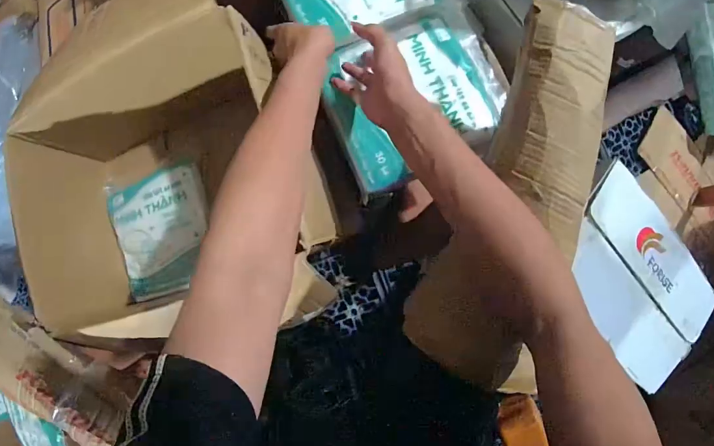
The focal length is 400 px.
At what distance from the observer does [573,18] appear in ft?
1.109

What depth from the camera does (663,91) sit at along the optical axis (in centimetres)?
76.6

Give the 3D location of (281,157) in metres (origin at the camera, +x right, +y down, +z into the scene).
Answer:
(-0.061, -0.053, 0.318)

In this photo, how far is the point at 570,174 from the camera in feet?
1.140

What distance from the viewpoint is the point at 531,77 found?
1.184 ft

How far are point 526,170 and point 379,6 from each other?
314mm

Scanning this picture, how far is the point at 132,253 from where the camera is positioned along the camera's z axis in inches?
25.04

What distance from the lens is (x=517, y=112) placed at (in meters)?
0.380

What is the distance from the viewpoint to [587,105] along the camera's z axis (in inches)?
13.26

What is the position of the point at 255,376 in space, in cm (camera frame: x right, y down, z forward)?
(-5.9, 9.4, 22.3)

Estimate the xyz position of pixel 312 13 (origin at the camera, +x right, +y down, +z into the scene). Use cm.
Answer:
(-5.8, -29.0, 49.8)

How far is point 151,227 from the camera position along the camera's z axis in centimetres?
63.3

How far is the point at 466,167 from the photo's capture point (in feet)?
1.161

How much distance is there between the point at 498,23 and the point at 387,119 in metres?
0.356
